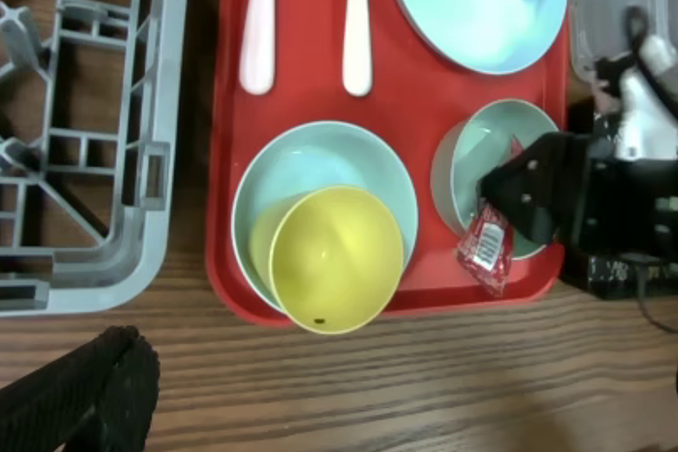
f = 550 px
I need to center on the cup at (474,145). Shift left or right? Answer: Right.
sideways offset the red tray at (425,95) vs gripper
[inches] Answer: 0.2 inches to the right.
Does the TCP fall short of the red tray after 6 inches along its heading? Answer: Yes.
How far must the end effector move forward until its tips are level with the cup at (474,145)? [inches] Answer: 12.8 inches.
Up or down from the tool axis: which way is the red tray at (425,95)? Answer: Down.
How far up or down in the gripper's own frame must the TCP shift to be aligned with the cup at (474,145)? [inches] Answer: 4.3 inches down.
